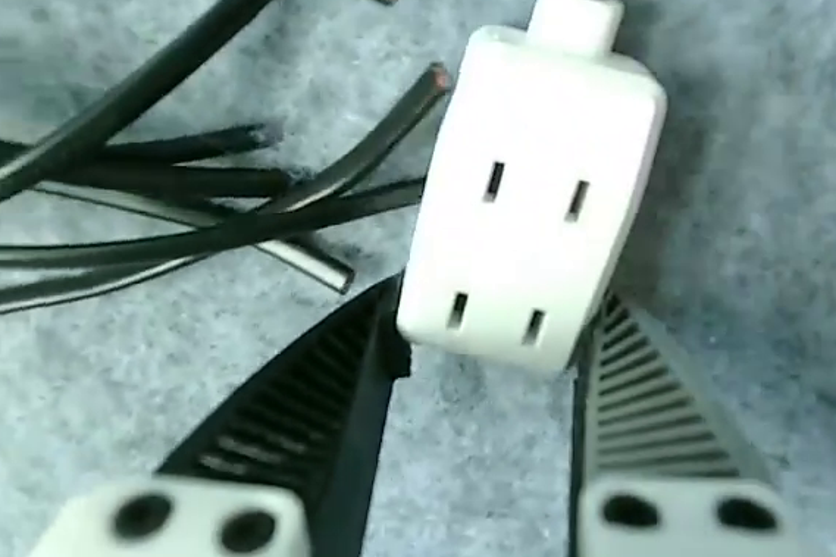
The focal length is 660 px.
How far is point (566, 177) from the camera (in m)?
0.096
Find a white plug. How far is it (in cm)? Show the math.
Pixel: (554, 118)
Edges: (436, 149), (636, 206)
Span in pixels = sqrt((636 - 436)^2 + (206 - 149)^2) = 208 px
True span ≈ 3.0 cm
Depth = focal length * true span / span in pixels = 660 * 3.0 / 208 = 9.5 cm
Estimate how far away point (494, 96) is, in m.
0.094
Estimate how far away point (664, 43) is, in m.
0.109
